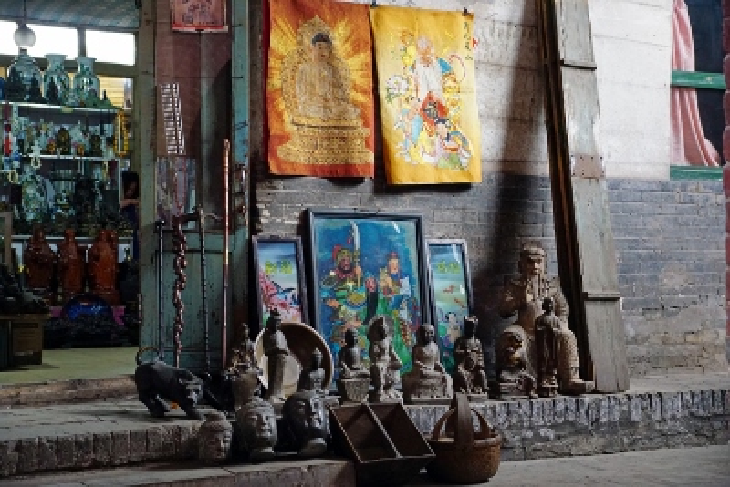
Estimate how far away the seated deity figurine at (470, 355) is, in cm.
520.0
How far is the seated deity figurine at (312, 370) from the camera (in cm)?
487.0
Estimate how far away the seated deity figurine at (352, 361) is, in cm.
500.0
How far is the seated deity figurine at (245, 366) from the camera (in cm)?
485.0
